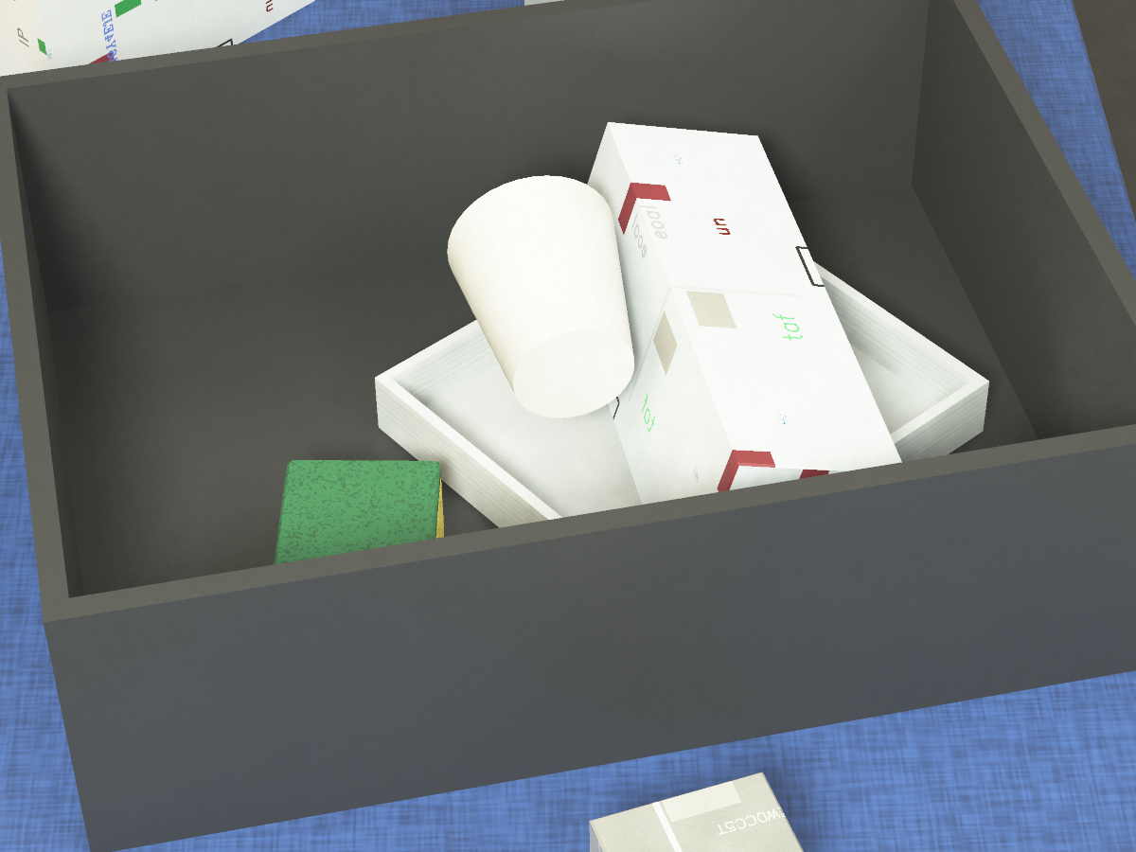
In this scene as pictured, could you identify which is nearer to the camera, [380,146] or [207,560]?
[207,560]

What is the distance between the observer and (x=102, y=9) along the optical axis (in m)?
1.246

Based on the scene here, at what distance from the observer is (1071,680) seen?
102.6cm

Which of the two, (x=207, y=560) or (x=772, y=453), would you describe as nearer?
(x=772, y=453)

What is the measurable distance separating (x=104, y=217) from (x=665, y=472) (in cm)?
27.3

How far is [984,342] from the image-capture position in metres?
1.159

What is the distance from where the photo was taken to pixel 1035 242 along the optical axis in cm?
108.3

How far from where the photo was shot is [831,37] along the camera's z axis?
1.170 m

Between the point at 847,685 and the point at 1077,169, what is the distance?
34.8cm

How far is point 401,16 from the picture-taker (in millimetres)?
1339

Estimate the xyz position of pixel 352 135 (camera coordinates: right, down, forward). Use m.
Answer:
(-0.089, -0.120, 1.151)

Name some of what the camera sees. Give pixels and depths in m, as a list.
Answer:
- cup (547, 292): 1.047 m

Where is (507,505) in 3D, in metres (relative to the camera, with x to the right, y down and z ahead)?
(-0.023, 0.031, 1.067)

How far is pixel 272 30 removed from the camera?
4.368 ft

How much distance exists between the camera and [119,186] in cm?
114.3

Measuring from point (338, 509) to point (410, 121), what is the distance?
196 mm

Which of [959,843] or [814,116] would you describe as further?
[814,116]

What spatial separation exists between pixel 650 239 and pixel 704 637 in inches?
7.13
